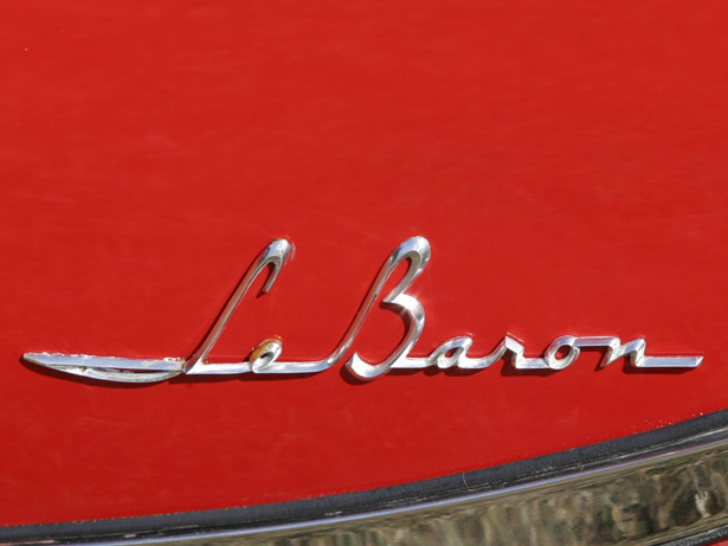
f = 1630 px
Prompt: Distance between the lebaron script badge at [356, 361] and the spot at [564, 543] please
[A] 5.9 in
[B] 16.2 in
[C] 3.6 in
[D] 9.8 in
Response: C

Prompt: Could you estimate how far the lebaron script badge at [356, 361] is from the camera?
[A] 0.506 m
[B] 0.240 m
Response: A

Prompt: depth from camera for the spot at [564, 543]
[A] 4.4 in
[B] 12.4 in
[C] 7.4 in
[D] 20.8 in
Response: D

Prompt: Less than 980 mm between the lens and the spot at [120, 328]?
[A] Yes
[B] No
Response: A

